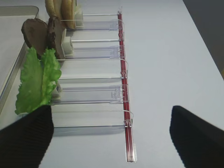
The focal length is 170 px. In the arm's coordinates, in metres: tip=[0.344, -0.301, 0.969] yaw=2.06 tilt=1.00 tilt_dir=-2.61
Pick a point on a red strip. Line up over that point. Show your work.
Red strip: pixel (123, 75)
Spot straight below the gripper: (119, 160)
Offset right in the picture ≈ 0.012 m
Offset up in the picture ≈ 0.161 m
Picture right, in the arm's axes = (cos(yaw), sin(yaw)) = (cos(2.06), sin(2.06)) = (-0.470, 0.883)
Picture up, in the arm's axes = (-sin(yaw), cos(yaw)) = (-0.883, -0.470)
Move = offset right × picture right + offset up × picture up = 0.012 × (-0.470, 0.883) + 0.161 × (-0.883, -0.470) = (-0.148, -0.065) m
New position = tip + move = (0.344, -0.301) + (-0.148, -0.065) = (0.196, -0.366) m
Length of the move = √((-0.148)² + (-0.065)²) = 0.162 m
Lined up already (within 0.02 m)? 0.162 ≥ 0.02, so no
